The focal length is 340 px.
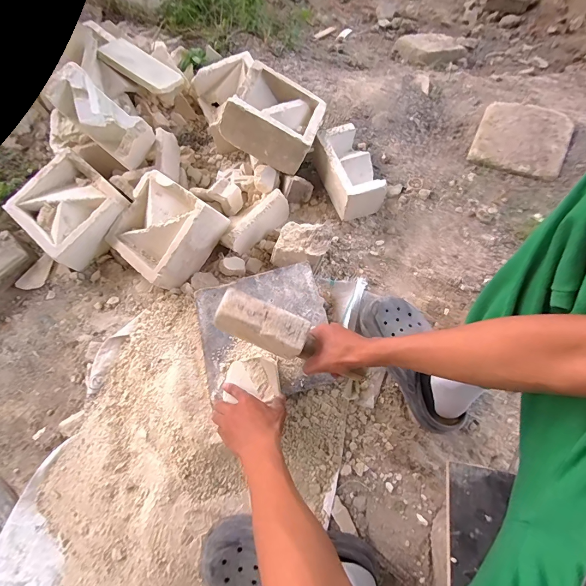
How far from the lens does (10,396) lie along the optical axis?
0.69 metres

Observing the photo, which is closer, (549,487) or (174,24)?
(549,487)

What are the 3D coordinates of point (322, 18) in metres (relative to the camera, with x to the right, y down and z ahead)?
(0.128, -1.179, 1.439)

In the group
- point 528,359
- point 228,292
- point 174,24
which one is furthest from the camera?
point 174,24

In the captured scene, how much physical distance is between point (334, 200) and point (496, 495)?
64.4 cm

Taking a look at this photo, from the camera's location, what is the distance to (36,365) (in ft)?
2.32

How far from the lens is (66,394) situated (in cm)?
68.3

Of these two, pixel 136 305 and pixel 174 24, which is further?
pixel 174 24

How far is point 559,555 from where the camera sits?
0.954ft

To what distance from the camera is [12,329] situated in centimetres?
73.9

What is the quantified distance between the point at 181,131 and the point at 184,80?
0.13m

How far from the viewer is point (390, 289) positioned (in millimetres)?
740

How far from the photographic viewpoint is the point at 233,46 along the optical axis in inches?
40.24

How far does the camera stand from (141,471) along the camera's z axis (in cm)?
57.2

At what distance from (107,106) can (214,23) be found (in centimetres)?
57.7

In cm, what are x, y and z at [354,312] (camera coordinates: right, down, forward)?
(12.6, 4.1, 68.9)

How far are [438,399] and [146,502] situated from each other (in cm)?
51.9

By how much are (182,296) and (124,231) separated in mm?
203

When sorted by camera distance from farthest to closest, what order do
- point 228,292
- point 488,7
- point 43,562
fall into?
1. point 488,7
2. point 43,562
3. point 228,292

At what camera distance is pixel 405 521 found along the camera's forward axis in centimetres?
57.3

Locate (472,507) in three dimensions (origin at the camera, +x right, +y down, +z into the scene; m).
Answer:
(0.250, 0.299, 0.468)

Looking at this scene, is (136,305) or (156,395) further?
(136,305)

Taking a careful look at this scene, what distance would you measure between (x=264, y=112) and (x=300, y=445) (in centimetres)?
67.0
